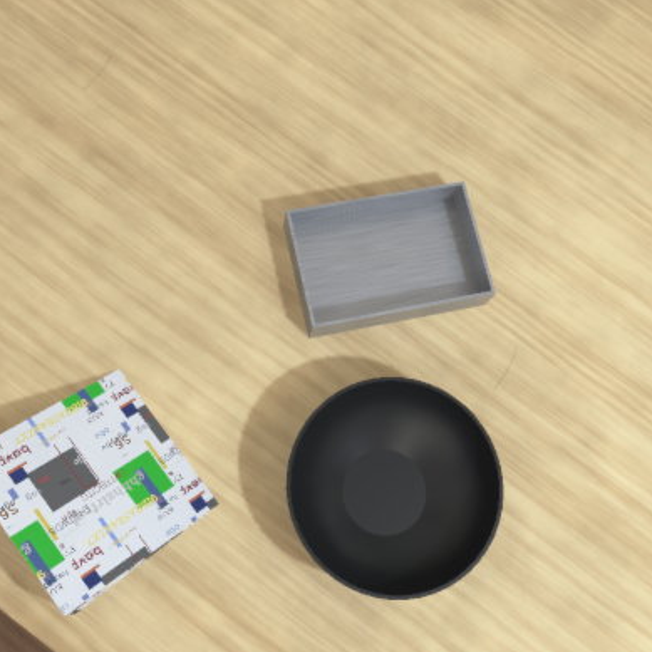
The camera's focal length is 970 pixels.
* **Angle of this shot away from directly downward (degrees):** 17
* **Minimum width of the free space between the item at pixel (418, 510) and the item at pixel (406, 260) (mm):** 48
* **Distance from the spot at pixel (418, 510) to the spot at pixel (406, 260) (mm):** 180
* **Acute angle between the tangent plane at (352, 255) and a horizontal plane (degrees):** 0
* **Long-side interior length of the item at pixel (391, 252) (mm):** 129
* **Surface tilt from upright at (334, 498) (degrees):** 60
